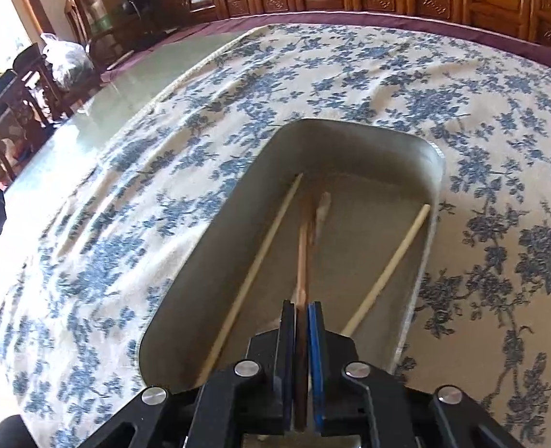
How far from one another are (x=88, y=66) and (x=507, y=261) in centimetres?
193.7

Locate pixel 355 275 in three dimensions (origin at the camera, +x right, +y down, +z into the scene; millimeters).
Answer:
(53, 34, 190)

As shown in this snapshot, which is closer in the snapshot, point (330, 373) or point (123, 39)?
point (330, 373)

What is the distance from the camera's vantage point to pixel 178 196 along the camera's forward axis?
28.3cm

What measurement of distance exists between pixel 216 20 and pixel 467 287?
1.690 m

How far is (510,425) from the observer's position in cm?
10.2

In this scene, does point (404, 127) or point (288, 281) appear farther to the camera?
point (404, 127)

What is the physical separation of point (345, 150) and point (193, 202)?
14.5 cm

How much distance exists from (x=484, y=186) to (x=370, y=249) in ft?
0.400

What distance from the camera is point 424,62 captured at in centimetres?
35.2

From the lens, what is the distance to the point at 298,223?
0.738 feet

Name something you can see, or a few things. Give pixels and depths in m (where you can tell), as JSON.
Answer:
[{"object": "brown chopstick", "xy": [304, 251]}, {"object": "grey metal tray", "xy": [225, 251], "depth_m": 0.190}]

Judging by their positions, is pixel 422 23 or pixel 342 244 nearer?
pixel 342 244

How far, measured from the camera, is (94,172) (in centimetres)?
36.9

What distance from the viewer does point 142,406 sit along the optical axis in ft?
0.198

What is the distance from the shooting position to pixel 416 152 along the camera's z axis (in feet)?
0.605

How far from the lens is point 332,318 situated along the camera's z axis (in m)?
0.177

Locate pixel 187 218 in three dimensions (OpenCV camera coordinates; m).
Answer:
(-0.080, -0.006, 0.262)
